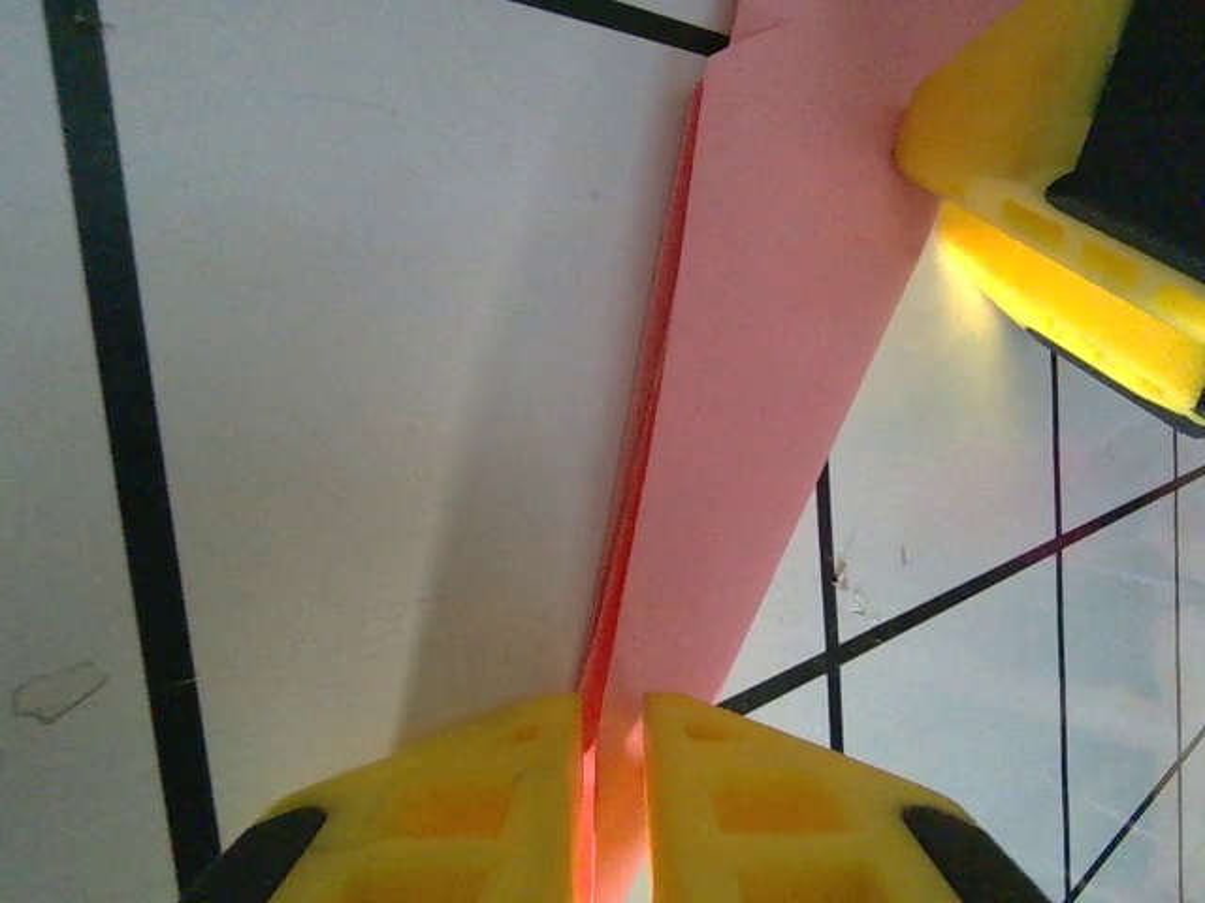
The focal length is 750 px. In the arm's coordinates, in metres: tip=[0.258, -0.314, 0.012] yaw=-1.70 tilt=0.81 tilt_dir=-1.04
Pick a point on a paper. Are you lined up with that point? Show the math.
Paper: pixel (801, 226)
Spot straight below the gripper: (585, 715)
Offset right in the picture ≈ 0.040 m
Offset up in the picture ≈ 0.071 m
Picture right, in the arm's axes = (cos(yaw), sin(yaw)) = (cos(-1.70), sin(-1.70)) = (-0.129, -0.992)
Picture up, in the arm's axes = (-sin(yaw), cos(yaw)) = (0.992, -0.129)
Move = offset right × picture right + offset up × picture up = 0.040 × (-0.129, -0.992) + 0.071 × (0.992, -0.129) = (0.065, -0.049) m
Goal = tip + move = (0.258, -0.314) + (0.065, -0.049) = (0.323, -0.363) m
Length of the move = √(0.065² + (-0.049)²) = 0.081 m
Lined up (within 0.02 m)? 0.081 ≥ 0.02, so no
